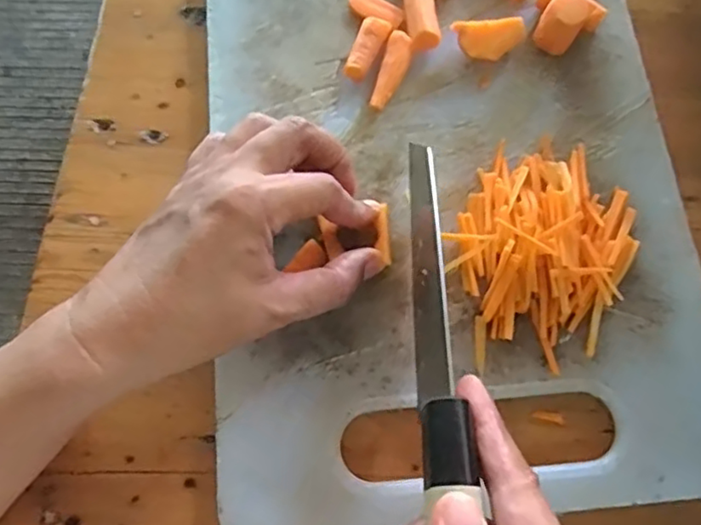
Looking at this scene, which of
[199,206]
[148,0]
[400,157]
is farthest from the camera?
[148,0]

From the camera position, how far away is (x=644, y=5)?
1.279 feet

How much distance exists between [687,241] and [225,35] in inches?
11.09

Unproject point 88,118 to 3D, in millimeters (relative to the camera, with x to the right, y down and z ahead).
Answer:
(-155, -85, 370)

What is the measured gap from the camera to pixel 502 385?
0.997 ft

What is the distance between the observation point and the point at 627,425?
298 mm

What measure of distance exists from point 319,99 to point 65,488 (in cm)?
24.3

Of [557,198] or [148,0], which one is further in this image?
[148,0]

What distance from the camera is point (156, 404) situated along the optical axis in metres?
0.32

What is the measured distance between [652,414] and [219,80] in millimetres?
289

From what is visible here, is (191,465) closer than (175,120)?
Yes

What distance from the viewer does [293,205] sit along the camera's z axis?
277mm

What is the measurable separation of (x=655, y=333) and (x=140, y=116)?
0.31m

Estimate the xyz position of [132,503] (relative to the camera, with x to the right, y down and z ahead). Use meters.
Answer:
(-0.105, 0.116, 0.302)

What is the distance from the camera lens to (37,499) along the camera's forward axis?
303 mm

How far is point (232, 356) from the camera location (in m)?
0.31

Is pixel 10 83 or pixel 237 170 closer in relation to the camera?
pixel 237 170

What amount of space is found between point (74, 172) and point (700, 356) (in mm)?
348

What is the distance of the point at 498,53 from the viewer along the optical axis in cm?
35.1

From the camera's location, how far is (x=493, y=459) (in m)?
0.23

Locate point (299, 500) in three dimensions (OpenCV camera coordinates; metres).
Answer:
(-0.023, 0.110, 0.290)

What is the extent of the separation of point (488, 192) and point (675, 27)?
0.579 feet

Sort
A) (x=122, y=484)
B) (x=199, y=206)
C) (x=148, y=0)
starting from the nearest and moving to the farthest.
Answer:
(x=199, y=206), (x=122, y=484), (x=148, y=0)
